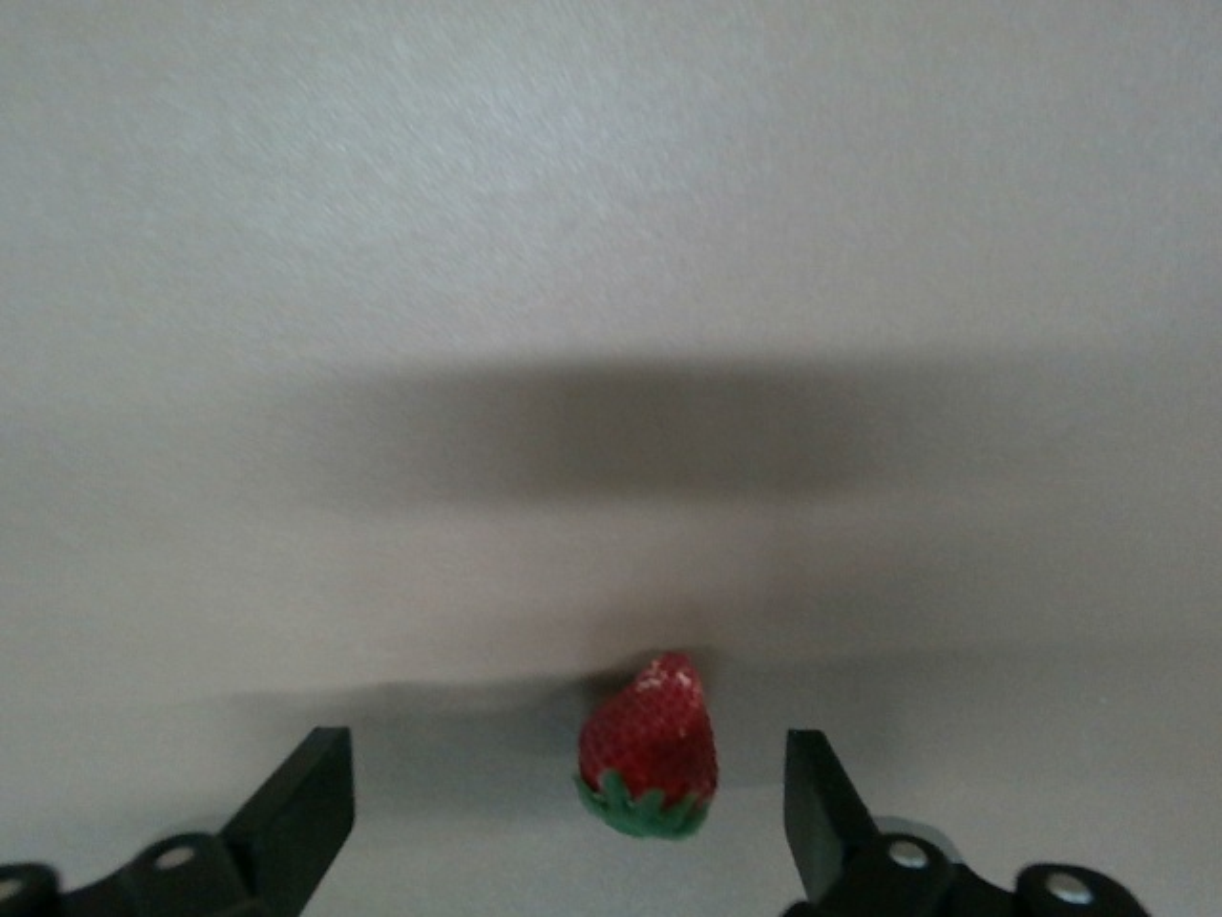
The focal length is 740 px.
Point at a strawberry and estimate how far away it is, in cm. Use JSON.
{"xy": [646, 755], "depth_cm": 14.9}
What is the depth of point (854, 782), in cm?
17.7
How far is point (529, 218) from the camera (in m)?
0.145
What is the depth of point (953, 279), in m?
0.150
